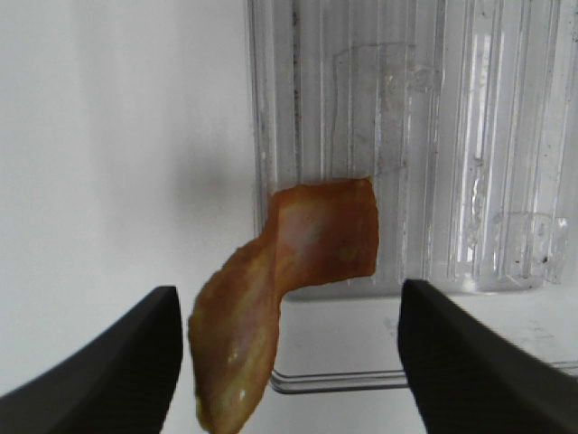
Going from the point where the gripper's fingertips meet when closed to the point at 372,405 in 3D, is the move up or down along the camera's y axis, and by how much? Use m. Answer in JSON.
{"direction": "down", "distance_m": 0.065}

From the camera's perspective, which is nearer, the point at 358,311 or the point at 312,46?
the point at 312,46

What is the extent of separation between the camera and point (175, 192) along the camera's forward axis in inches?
7.08

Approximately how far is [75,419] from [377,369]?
0.114 m

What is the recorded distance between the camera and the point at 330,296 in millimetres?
195

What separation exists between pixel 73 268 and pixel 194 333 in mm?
111

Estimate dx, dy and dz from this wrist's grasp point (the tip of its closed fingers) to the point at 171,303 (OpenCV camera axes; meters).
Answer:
(-0.028, -0.006, -0.012)

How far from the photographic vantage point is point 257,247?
0.120 metres

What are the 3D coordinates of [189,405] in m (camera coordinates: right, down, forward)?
(-0.044, 0.094, 0.203)

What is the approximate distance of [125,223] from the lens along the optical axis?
18.1 centimetres

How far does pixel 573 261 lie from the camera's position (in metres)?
0.200

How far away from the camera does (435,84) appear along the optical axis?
177mm

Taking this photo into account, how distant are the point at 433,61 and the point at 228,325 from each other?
0.130 m

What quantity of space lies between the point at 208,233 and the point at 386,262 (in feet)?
0.254

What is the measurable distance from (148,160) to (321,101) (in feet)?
0.237

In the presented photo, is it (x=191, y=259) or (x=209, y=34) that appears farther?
(x=191, y=259)

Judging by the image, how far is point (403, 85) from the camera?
6.94 inches

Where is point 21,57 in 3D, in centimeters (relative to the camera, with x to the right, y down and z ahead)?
(-9.7, -5.1, 16.4)

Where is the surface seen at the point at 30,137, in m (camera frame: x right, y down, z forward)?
(-0.098, -0.022, 0.171)

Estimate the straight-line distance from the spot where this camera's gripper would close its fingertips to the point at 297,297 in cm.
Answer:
7.5

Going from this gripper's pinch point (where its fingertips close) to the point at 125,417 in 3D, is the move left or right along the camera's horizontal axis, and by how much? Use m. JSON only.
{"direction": "left", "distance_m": 0.030}

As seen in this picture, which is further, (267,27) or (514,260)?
(514,260)

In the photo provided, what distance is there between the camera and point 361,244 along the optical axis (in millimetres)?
184

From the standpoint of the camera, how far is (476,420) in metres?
0.079
